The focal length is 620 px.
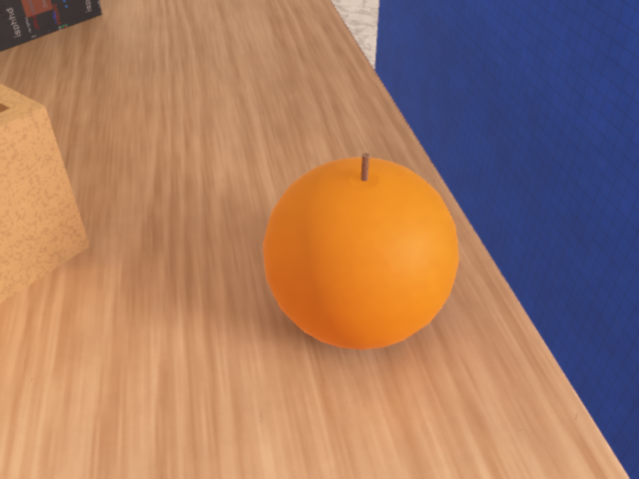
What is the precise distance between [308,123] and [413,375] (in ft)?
0.644

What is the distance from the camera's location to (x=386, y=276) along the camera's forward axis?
207mm

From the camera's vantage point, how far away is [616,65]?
1.793 feet

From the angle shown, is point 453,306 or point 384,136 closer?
point 453,306

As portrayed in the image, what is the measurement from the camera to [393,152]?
0.360 metres

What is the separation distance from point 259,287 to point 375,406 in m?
0.078

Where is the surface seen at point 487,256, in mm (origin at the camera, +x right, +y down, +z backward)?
(79, 8, -292)

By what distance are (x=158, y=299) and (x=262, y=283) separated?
0.046 metres

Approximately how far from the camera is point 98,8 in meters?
0.512

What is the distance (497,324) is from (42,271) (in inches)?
7.97

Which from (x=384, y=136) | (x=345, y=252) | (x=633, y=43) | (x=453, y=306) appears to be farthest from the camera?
(x=633, y=43)

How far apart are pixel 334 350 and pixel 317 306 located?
4.2cm

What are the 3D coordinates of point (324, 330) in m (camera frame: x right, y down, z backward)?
(0.002, 0.033, -0.222)

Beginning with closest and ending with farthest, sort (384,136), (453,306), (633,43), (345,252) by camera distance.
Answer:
(345,252) < (453,306) < (384,136) < (633,43)

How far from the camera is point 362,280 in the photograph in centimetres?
20.6

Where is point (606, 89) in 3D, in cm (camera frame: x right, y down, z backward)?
(26.1, -13.7, -56.4)

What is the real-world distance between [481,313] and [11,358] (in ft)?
0.634

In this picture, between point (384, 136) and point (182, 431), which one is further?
point (384, 136)

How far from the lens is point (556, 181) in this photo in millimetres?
666

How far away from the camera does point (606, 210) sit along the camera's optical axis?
23.16 inches

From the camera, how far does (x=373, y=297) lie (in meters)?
0.208

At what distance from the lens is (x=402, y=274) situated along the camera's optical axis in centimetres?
20.8
